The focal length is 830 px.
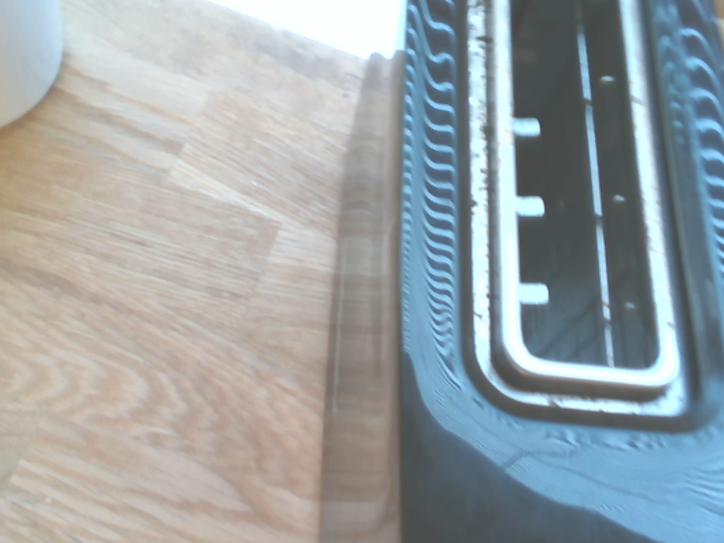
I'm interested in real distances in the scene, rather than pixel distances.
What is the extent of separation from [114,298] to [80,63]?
10.1cm

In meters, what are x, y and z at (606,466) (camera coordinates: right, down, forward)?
(0.045, 0.036, 0.152)

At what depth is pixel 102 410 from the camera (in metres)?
0.286

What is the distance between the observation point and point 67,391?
0.942 ft

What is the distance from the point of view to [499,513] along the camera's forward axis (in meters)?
0.145

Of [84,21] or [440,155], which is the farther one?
[84,21]

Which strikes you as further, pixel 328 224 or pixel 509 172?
pixel 328 224

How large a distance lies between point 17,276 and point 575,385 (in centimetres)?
21.6

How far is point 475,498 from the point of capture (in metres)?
0.146

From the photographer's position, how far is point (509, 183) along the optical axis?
7.03 inches

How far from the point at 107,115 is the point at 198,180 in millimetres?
44

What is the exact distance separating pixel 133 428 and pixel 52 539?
4.1cm

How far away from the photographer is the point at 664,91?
191 millimetres

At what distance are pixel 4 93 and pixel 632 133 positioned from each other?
0.224 meters

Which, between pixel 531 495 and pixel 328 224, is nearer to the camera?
pixel 531 495

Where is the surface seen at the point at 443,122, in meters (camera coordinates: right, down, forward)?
(0.018, -0.033, 0.181)

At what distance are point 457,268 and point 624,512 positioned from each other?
0.181ft

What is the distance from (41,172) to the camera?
1.038 ft

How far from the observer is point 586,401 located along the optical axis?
6.24 inches

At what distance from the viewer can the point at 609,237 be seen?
0.194 meters

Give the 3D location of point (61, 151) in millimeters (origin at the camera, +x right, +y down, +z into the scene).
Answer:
(-114, -46, 320)
